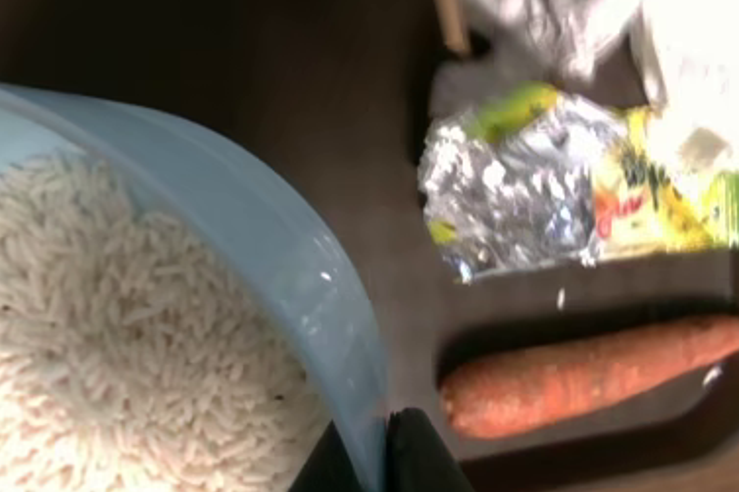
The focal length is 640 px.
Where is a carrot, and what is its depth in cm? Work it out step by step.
Location: (514, 391)
Endpoints: (595, 337), (611, 404)
Apparent span = sqrt((611 - 595)^2 + (404 - 337)^2) = 69 px
Actual span ≈ 2.3 cm
Distance from the camera = focal length * actual span / apparent span = 640 * 2.3 / 69 = 21.3 cm
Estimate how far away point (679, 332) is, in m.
0.235
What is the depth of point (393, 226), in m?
0.224
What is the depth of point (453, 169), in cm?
20.6
